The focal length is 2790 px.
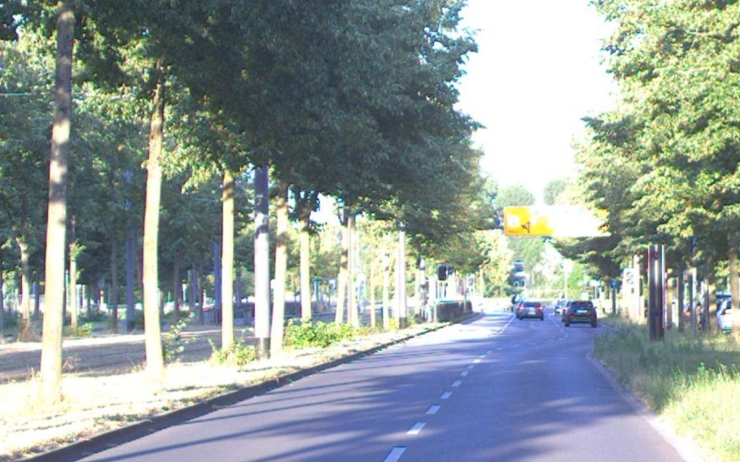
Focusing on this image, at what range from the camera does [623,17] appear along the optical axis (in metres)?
42.4

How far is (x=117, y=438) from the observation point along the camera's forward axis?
27.9m

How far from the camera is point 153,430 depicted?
30575 mm

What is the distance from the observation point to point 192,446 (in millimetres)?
28268

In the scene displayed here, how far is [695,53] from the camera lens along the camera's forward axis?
4348 centimetres

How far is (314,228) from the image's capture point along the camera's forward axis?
64002mm

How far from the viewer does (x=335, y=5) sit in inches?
1343

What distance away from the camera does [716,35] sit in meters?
43.1

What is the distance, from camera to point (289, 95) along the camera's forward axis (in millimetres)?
46140
